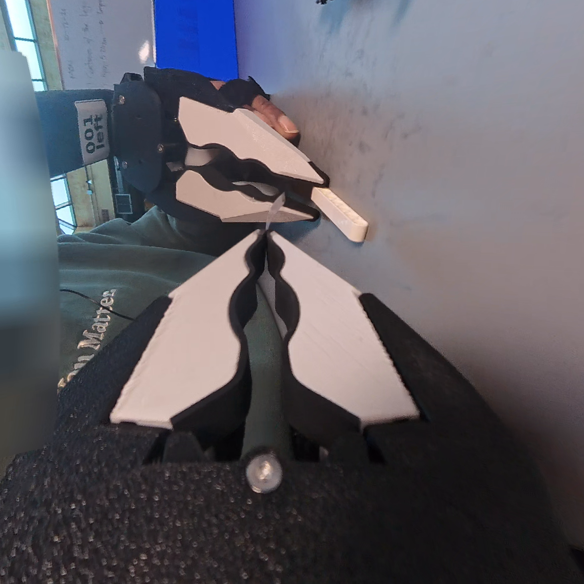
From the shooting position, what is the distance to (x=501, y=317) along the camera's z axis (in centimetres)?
8.8

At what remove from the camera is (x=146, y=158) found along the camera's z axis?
0.682ft

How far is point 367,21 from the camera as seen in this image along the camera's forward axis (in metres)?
0.130

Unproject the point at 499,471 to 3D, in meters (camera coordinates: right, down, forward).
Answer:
(0.035, 0.030, 0.062)

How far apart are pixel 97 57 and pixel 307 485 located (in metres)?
2.714

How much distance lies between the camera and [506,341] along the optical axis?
87 mm

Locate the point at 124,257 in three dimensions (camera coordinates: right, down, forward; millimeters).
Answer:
(-192, -42, 350)

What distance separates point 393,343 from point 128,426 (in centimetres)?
6.2

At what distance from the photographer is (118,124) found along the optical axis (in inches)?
8.19

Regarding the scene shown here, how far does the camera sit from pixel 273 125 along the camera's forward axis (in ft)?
0.646

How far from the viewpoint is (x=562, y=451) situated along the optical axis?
0.078 meters

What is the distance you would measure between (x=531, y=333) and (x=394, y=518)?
0.056 m

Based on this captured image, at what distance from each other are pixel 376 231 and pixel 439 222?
3.4cm

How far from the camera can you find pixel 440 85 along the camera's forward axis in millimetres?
98

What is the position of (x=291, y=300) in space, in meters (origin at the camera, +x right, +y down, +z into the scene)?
(-0.001, 0.002, 0.102)

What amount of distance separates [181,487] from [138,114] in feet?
0.732

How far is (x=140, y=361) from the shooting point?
74 mm

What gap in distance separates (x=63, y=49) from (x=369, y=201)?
2.688m
